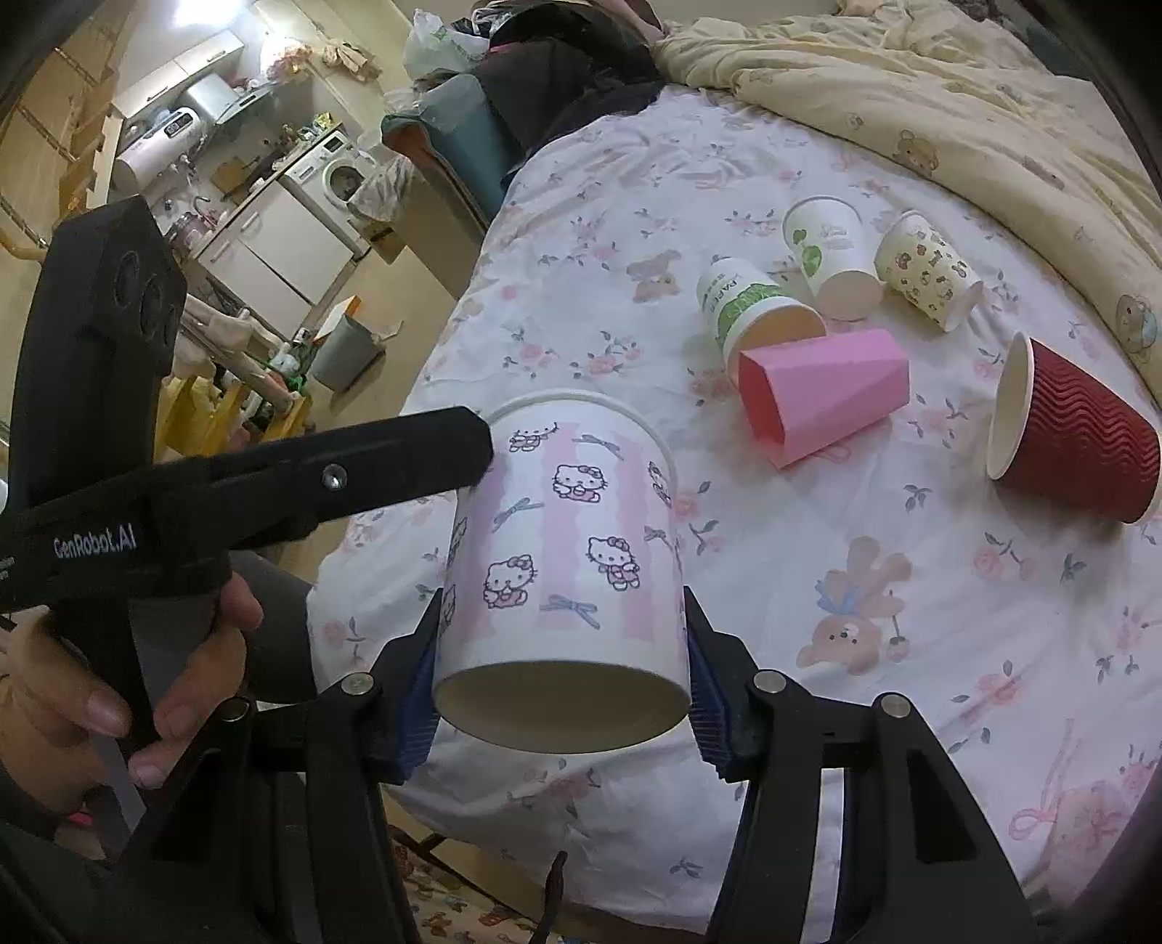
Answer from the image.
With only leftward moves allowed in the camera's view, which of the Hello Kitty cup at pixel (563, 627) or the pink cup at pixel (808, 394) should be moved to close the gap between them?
the pink cup

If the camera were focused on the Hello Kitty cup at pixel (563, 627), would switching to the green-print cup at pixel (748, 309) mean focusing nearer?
no

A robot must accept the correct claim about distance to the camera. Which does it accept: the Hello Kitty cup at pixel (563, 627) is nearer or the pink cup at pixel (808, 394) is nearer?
the Hello Kitty cup is nearer

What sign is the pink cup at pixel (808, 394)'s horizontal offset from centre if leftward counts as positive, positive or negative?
negative

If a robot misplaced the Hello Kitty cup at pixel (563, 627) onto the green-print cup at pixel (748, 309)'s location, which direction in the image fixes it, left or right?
left

